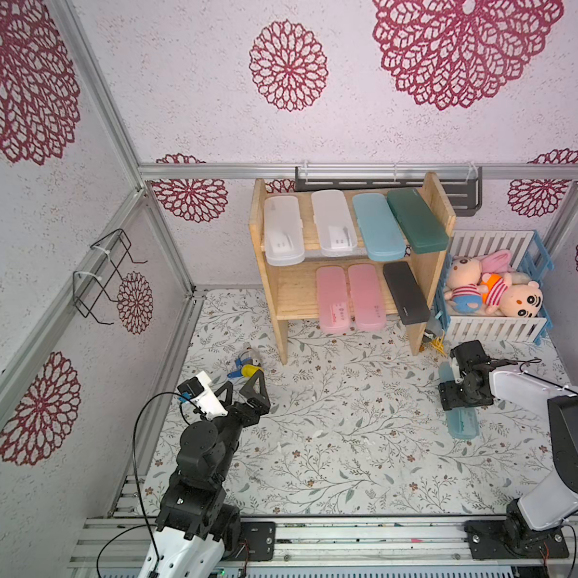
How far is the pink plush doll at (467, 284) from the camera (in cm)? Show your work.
True size ≈ 16.9 cm
Endpoints: (467, 257), (467, 312)
Size in the image = 312 - 257 = 55 px
Focal length ≈ 360 px
Depth = focal length · true size / size in the image = 360 · 16.9 / 55 = 110.6 cm
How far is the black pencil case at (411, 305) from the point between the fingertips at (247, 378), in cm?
42.6
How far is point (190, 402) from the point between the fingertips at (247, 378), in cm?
14.5
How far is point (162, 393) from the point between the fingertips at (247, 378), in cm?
21.1
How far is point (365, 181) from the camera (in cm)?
95.9
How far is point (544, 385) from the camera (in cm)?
57.0
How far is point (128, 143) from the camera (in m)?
0.888
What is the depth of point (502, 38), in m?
0.753
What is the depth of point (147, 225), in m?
1.043
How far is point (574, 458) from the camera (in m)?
0.479
